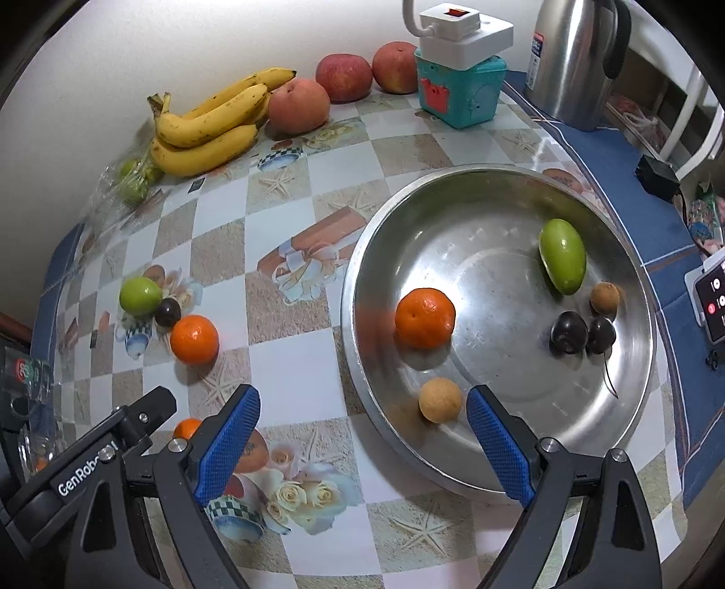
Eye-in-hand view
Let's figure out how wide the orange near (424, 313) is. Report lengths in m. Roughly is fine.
roughly 0.04 m
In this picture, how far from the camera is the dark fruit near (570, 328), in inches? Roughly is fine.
roughly 6 in
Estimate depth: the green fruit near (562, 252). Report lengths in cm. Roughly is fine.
roughly 15 cm
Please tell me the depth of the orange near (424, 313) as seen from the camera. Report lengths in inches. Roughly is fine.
roughly 6 in
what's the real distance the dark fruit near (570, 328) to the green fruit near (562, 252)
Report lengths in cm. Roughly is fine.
roughly 5 cm
